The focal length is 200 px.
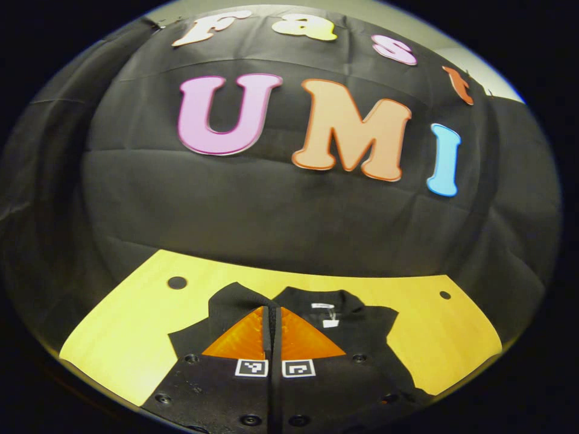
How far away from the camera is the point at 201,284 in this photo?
403 millimetres

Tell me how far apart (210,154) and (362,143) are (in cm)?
40.8

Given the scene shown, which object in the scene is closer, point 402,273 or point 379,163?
point 379,163

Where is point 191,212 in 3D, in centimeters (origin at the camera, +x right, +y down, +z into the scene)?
(-28.1, -1.5, 49.7)

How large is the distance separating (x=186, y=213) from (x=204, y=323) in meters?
0.35

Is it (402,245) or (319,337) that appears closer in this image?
(319,337)

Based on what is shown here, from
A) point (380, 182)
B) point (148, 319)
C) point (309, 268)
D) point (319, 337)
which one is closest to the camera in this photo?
point (319, 337)

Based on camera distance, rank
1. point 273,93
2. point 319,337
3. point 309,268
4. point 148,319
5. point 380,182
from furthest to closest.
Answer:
point 309,268 → point 380,182 → point 273,93 → point 148,319 → point 319,337

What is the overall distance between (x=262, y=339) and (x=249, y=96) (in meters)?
0.56

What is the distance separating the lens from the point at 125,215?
467 millimetres

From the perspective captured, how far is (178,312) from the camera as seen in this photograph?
0.29 meters

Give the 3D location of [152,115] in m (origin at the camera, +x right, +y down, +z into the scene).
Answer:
(-0.420, -0.369, 0.401)

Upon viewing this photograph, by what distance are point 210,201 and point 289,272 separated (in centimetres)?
34.4

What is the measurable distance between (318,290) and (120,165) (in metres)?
0.75

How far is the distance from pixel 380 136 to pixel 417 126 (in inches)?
6.29

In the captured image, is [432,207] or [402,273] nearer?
[432,207]

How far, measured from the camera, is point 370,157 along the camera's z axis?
46.7cm

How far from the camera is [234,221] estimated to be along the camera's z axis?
0.52 meters

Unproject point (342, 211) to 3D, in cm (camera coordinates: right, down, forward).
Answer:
(15.2, -1.7, 52.7)

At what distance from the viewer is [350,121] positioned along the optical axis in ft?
1.41

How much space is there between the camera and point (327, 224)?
536 millimetres

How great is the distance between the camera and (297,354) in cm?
7.4

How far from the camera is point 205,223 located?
513 millimetres
